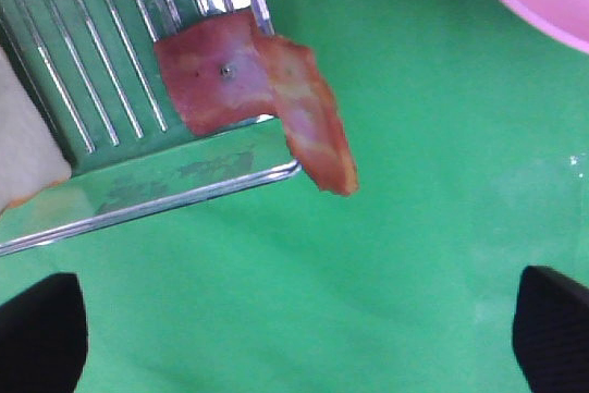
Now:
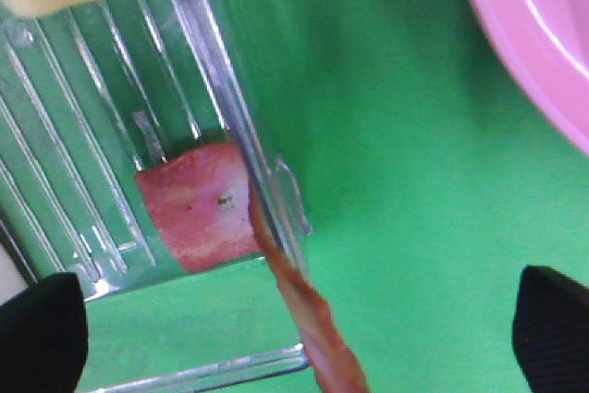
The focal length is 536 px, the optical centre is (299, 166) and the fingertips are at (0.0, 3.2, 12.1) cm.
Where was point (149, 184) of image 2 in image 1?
[164, 51]
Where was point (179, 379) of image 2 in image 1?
[194, 193]
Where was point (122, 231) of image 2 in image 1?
[139, 100]
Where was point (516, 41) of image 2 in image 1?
out of view
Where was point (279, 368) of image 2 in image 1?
[274, 179]
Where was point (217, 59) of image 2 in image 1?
out of view
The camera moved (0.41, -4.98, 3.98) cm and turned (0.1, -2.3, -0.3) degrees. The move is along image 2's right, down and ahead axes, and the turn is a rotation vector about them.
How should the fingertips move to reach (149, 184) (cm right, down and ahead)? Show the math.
In image 1: (164, 51)
Lens distortion: small
Corrected for the turn = (164, 51) rotated by (-0.1, 2.3, 0.3) degrees = (187, 52)
Disparity in y = 52 - 184 = -132 px
Pixels from centre = 52 - 166 = -114 px
Depth = (focal length · move down - pixels from centre · move ahead) / disparity = (536 · (-4.98) - (-114) · 3.98) / (-132) = (-2669.28 - (-453.72)) / (-132) = -2215.56 / (-132) = 16.8 cm
Right of the camera = (x - centre x) · depth / focal length = (149 - 299) · 16.8 / 536 = -4.7 cm
Down from the camera = (y - centre y) · depth / focal length = (184 - 166) · 16.8 / 536 = 0.6 cm
From the fingertips = (right, down, depth) - fingertips = (-4.7, 0.6, 16.8) - (0.0, 3.2, 12.1) = (-4.7, -2.6, 4.7) cm
Between the fingers? no
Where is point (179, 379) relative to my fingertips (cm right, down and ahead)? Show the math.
In image 1: (194, 193)
Lens distortion: small
Corrected for the turn = (194, 193) rotated by (-0.1, 2.3, 0.3) degrees = (216, 193)
Disparity in y = 193 - 379 = -186 px
Pixels from centre = 193 - 166 = 27 px
Depth = (focal length · move down - pixels from centre · move ahead) / disparity = (536 · (-4.98) - 27 · 3.98) / (-186) = (-2669.28 - 107.46) / (-186) = -2776.74 / (-186) = 14.9 cm
Right of the camera = (x - centre x) · depth / focal length = (179 - 299) · 14.9 / 536 = -3.3 cm
Down from the camera = (y - centre y) · depth / focal length = (379 - 166) · 14.9 / 536 = 5.9 cm
From the fingertips = (right, down, depth) - fingertips = (-3.3, 5.9, 14.9) - (0.0, 3.2, 12.1) = (-3.3, 2.7, 2.8) cm
Between the fingers? no
